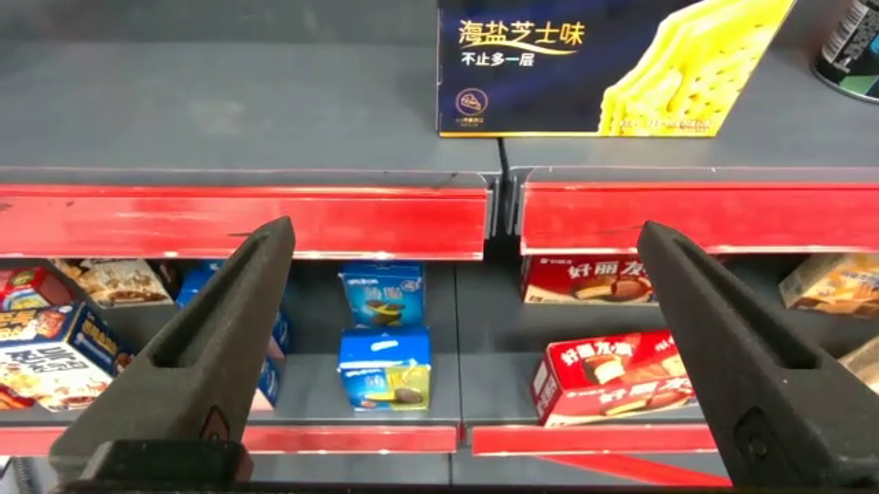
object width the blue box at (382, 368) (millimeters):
99
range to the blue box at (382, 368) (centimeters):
48.2
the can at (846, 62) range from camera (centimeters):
27.9
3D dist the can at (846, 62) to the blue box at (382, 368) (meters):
0.449
